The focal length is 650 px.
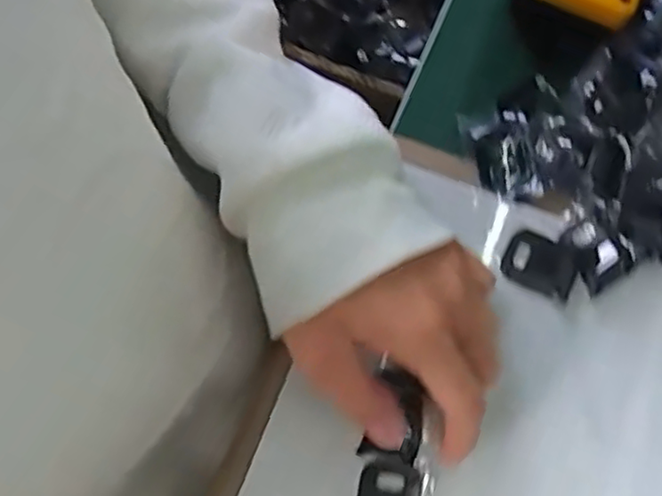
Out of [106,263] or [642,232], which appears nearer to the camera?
[106,263]

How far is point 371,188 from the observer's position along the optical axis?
0.30 meters

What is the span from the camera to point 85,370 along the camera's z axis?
0.29 meters

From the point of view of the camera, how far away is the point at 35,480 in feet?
0.97

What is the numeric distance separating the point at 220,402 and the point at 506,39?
0.27 meters

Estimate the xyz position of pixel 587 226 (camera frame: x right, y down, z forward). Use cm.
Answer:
(13.8, -1.1, 33.2)

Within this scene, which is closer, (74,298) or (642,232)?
(74,298)

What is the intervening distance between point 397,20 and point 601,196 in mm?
273

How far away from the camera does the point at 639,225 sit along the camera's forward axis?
32.4 centimetres

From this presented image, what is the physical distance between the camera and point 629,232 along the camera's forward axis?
1.070ft

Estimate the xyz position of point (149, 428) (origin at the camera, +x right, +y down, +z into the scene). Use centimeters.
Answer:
(-7.9, 8.1, 34.1)

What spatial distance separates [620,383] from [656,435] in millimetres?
31

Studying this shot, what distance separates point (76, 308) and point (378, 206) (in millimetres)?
123

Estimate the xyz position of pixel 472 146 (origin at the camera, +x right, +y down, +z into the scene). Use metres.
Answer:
(0.081, -0.058, 0.362)

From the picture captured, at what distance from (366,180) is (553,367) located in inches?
5.50

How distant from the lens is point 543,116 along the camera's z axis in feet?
1.15

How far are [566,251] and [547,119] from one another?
0.252 feet

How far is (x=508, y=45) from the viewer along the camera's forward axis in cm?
37.6

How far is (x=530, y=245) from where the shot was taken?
0.34m

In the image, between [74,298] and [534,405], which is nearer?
[74,298]

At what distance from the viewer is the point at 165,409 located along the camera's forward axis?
0.34 m
